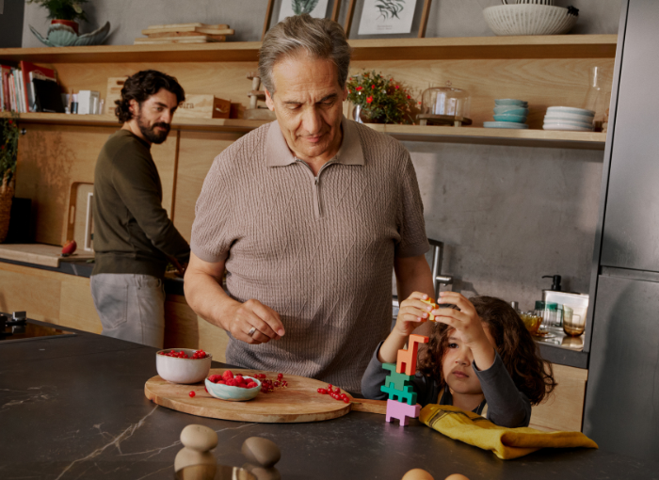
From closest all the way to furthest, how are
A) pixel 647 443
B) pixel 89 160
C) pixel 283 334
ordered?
pixel 283 334, pixel 647 443, pixel 89 160

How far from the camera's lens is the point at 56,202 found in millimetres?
4082

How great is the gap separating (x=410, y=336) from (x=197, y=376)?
438 mm

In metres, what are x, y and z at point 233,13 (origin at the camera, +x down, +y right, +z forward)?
(-1.27, -0.54, 3.51)

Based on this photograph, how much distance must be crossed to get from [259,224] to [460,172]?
1.69 metres

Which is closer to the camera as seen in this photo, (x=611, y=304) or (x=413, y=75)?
(x=611, y=304)

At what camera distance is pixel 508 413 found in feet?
4.02

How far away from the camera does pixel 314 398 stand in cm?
122

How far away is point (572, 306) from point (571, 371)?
0.43 meters

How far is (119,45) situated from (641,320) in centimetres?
311

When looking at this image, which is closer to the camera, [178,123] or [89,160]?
[178,123]

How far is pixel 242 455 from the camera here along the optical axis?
949 millimetres

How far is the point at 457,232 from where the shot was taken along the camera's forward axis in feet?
9.65

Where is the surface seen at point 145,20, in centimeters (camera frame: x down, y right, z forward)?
(-133, -112, 379)

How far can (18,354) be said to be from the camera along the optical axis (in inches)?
56.1

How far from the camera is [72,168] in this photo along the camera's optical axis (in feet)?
13.2

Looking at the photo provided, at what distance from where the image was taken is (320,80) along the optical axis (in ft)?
4.31

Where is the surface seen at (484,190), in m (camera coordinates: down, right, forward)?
(-0.23, 0.71, 2.88)

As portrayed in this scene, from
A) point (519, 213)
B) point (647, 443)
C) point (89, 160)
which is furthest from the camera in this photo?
point (89, 160)

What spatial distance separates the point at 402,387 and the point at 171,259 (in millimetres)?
1833

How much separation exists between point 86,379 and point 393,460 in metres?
0.67

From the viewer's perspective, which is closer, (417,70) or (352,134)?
(352,134)

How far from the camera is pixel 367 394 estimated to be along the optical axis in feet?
4.33
